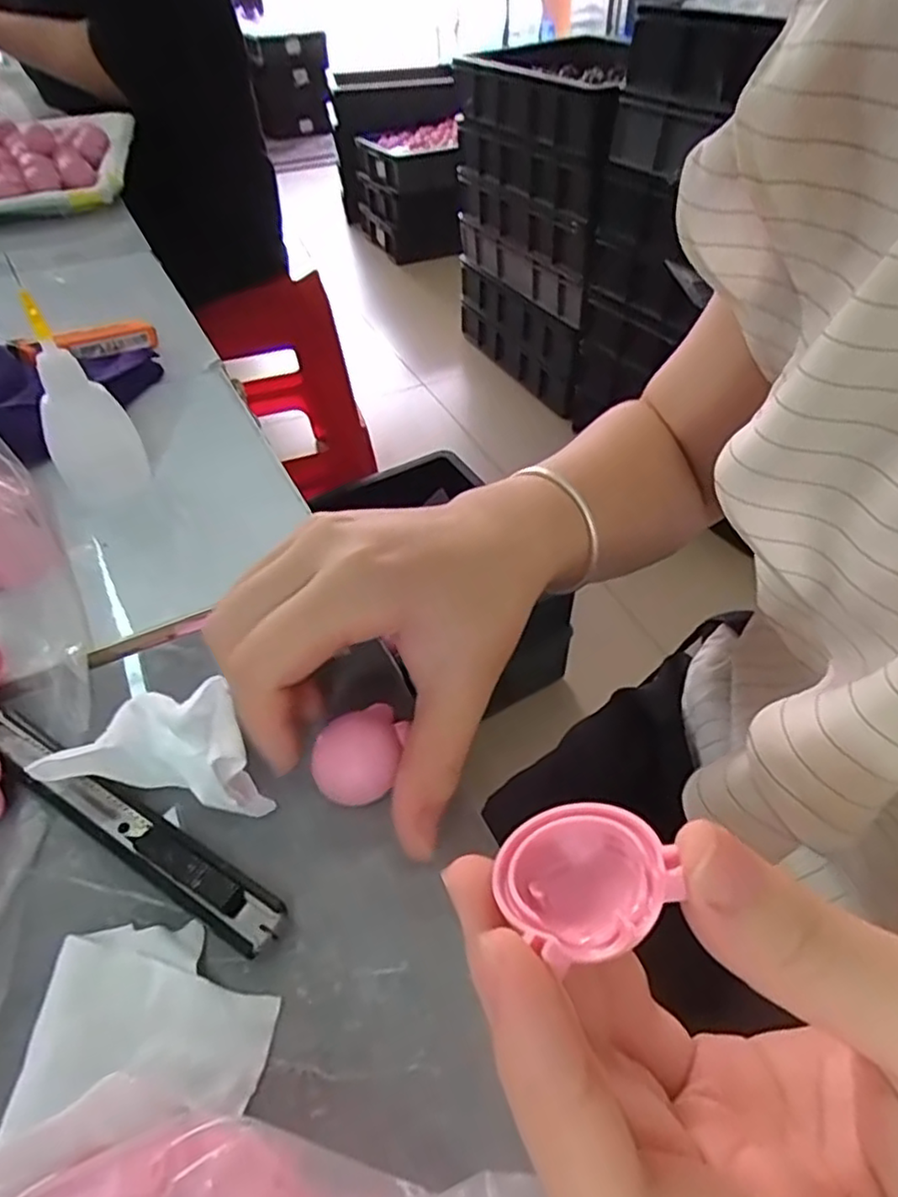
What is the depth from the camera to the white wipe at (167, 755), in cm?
20.9
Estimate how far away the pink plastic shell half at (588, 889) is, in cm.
12.2
